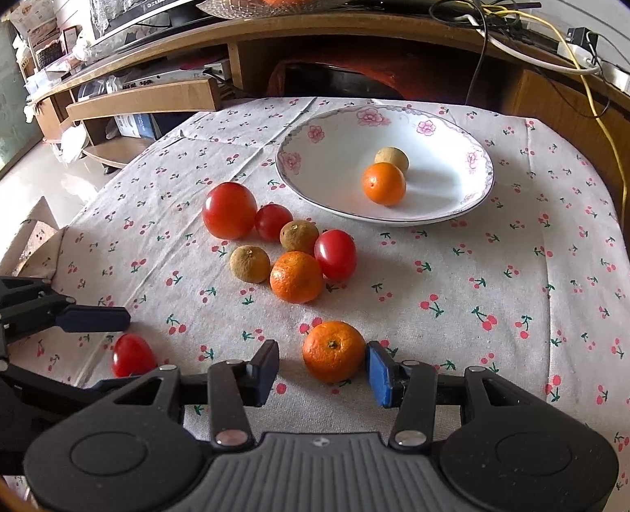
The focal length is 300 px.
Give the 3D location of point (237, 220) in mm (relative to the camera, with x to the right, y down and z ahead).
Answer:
(-56, -26, 216)

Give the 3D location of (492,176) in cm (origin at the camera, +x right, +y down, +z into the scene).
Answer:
(13.8, -6.4, 20.3)

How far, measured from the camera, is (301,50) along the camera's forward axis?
0.44m

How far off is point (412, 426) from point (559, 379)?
15.3 cm

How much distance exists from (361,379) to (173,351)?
4.75 inches

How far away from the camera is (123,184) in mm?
313

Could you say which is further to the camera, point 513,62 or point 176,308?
point 513,62

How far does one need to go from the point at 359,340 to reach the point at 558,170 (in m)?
0.31

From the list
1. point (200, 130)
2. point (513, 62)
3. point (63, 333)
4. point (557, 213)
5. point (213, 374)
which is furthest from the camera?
point (200, 130)

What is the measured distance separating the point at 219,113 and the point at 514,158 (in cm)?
40.6

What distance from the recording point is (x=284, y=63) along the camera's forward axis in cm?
42.2

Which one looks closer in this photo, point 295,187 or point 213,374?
point 213,374

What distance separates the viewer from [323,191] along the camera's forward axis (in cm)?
24.6

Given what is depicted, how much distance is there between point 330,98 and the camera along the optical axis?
388mm

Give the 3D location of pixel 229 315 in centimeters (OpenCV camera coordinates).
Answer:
(-5.6, 3.9, 19.0)

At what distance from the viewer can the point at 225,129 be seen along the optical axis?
36.6 centimetres

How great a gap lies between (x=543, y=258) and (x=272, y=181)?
0.812ft

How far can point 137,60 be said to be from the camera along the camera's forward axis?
0.39 metres

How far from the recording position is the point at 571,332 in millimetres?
148

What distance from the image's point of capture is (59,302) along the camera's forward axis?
139 mm

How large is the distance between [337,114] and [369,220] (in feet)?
0.55

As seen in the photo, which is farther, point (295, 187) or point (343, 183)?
point (343, 183)

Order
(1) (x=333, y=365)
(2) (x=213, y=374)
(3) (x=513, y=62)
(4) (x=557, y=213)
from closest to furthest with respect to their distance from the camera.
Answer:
(2) (x=213, y=374) < (1) (x=333, y=365) < (4) (x=557, y=213) < (3) (x=513, y=62)
